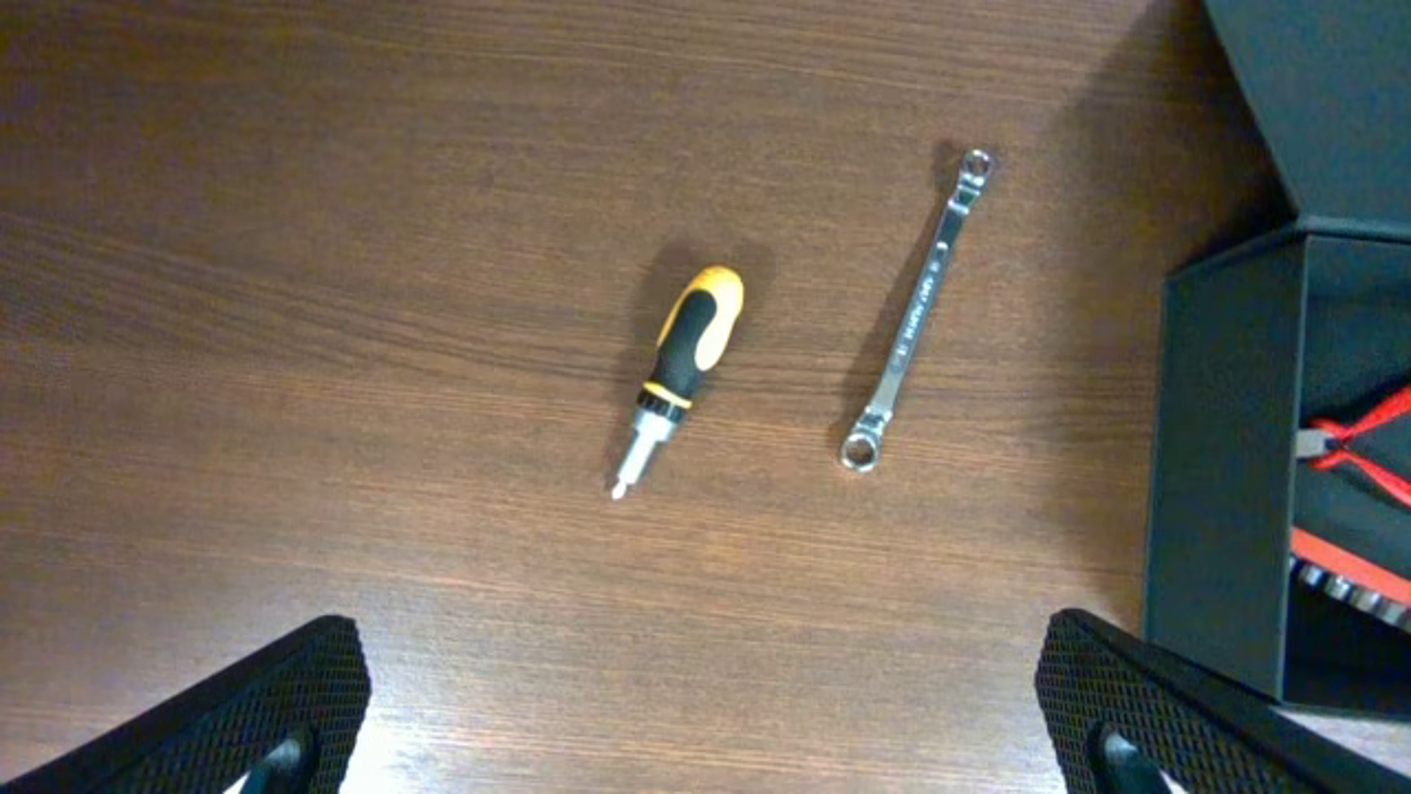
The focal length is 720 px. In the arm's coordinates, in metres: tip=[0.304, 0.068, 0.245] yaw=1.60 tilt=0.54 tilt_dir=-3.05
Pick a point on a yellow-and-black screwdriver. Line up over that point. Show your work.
Yellow-and-black screwdriver: at (702, 316)
Spot straight below the gripper: (725, 513)
Error right in the image ≈ -0.011 m
Error up in the image ≈ 0.090 m
Image right, in the arm's axes = (cos(yaw), sin(yaw)) = (cos(1.60), sin(1.60)) = (-0.029, 1.000)
Image up, in the arm's axes = (-sin(yaw), cos(yaw)) = (-1.000, -0.029)
Move = error right × image right + error up × image up = -0.011 × (-0.029, 1.000) + 0.090 × (-1.000, -0.029) = (-0.090, -0.014) m
Goal = tip + move = (0.304, 0.068) + (-0.090, -0.014) = (0.214, 0.054) m
Length of the move = √((-0.090)² + (-0.014)²) = 0.091 m
Lined up already (within 0.02 m)? 0.091 ≥ 0.02, so no
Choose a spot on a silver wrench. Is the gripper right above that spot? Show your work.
Silver wrench: at (865, 440)
Spot straight below the gripper: (725, 513)
Error right in the image ≈ 0.068 m
Error up in the image ≈ 0.036 m
Image right, in the arm's axes = (cos(yaw), sin(yaw)) = (cos(1.60), sin(1.60)) = (-0.029, 1.000)
Image up, in the arm's axes = (-sin(yaw), cos(yaw)) = (-1.000, -0.029)
Move = error right × image right + error up × image up = 0.068 × (-0.029, 1.000) + 0.036 × (-1.000, -0.029) = (-0.038, 0.067) m
Goal = tip + move = (0.304, 0.068) + (-0.038, 0.067) = (0.266, 0.135) m
Length of the move = √((-0.038)² + 0.067²) = 0.077 m
Lined up (within 0.02 m)? 0.077 ≥ 0.02, so no
